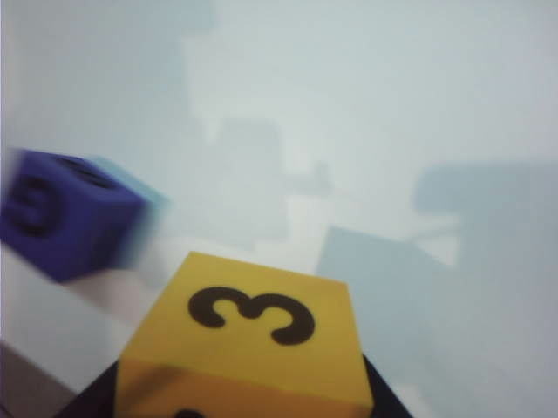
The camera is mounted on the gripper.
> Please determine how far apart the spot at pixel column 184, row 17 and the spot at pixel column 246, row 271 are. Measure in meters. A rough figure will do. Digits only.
0.18
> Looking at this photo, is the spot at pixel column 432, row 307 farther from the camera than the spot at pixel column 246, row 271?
Yes
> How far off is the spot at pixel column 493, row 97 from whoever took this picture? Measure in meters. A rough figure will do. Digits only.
0.21
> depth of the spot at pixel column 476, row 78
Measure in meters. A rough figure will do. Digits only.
0.21
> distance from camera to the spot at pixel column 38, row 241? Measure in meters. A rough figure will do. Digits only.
0.20
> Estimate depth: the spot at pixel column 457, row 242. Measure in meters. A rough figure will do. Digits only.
0.22
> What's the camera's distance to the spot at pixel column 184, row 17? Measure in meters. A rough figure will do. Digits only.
0.23
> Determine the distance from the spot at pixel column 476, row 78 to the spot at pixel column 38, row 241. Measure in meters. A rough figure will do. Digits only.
0.24
